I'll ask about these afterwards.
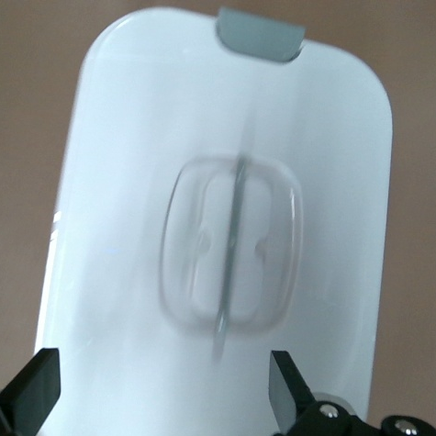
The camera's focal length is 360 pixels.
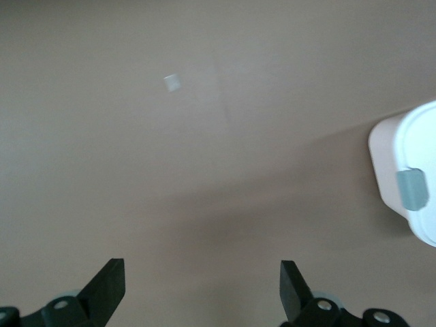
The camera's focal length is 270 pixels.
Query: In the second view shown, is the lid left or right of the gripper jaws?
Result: Right.
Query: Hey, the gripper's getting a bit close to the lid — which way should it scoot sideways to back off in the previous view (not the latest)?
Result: Right.
